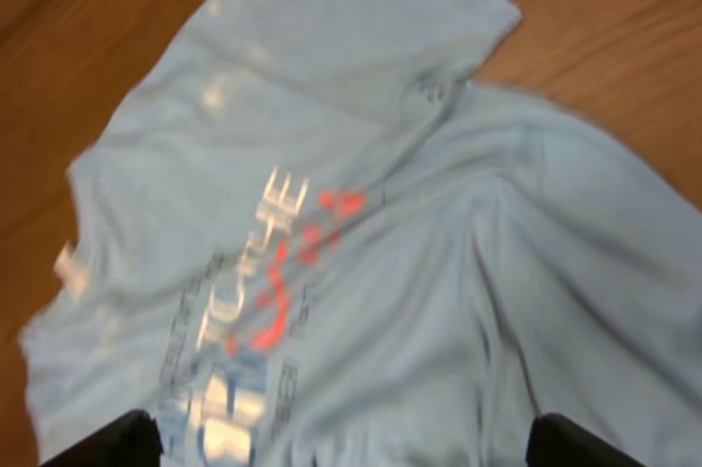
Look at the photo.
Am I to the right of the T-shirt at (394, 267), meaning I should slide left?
No

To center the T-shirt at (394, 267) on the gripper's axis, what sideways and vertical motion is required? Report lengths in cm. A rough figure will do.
Right by 3 centimeters and down by 8 centimeters

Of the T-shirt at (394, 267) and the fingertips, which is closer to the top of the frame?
The T-shirt at (394, 267)

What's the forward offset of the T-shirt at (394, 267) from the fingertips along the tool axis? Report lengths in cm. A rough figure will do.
25 centimeters

